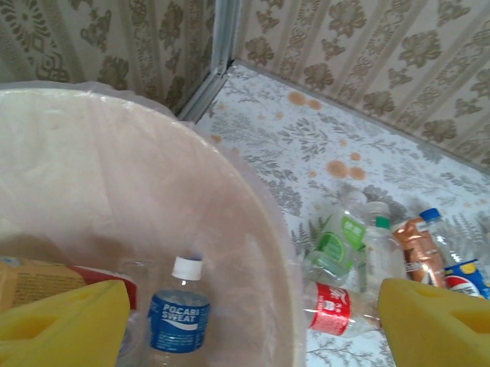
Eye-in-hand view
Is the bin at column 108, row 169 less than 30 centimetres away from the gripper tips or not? Yes.
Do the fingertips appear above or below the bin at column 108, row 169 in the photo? Below.
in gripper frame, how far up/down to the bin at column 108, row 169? 2.4 centimetres down.
